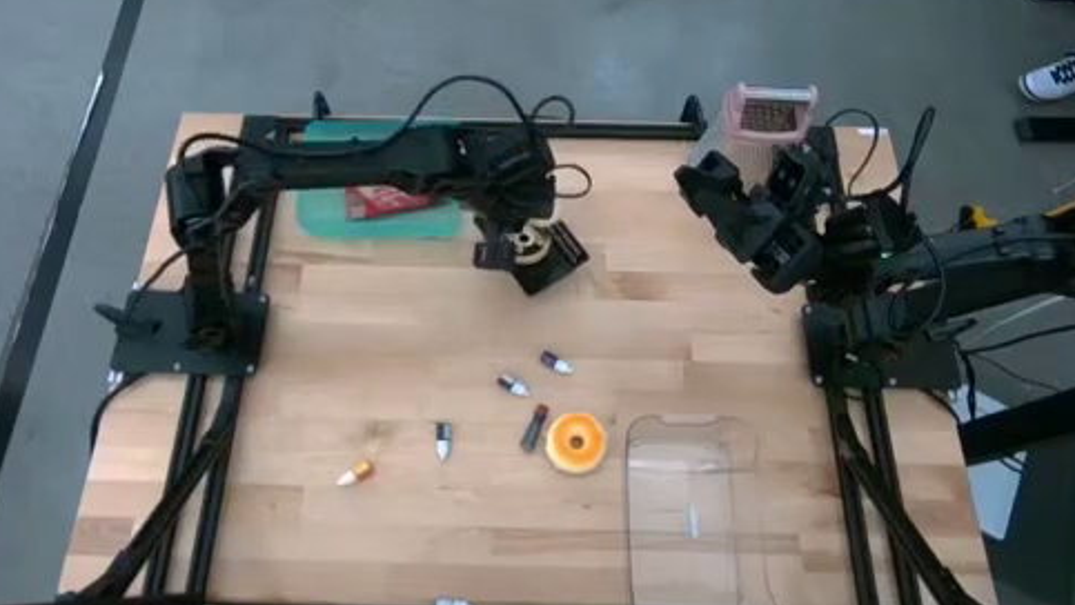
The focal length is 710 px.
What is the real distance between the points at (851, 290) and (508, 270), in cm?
39.9
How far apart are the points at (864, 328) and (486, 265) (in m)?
0.491
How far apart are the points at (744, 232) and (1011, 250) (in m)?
0.281
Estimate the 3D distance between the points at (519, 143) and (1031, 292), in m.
0.587
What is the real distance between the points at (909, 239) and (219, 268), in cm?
73.7
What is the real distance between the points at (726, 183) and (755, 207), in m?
0.066
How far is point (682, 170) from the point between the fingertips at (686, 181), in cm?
2.4
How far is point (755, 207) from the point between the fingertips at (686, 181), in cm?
6.7
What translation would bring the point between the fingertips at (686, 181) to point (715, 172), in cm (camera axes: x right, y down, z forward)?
4.1, -1.4, 5.3
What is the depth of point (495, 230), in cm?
92.4
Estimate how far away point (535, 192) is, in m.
0.882
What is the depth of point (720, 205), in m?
0.637
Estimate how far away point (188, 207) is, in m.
0.697
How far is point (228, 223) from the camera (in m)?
0.705
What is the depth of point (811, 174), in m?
0.657
